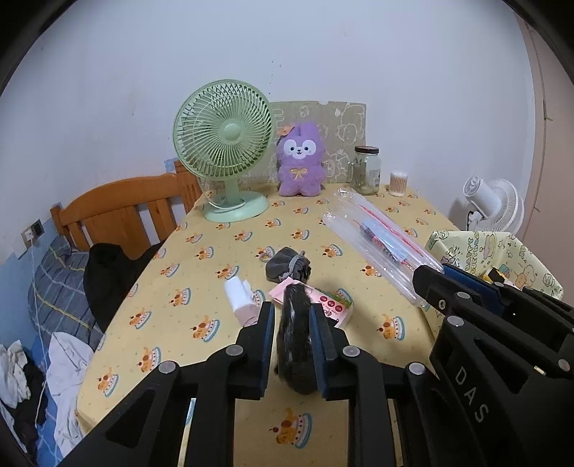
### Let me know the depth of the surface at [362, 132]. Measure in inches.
About 24.1 inches.

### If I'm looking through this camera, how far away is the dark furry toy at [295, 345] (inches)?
About 4.7 inches.

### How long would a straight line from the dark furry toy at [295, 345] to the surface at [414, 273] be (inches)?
About 3.3 inches.

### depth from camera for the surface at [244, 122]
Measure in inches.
About 14.8 inches.

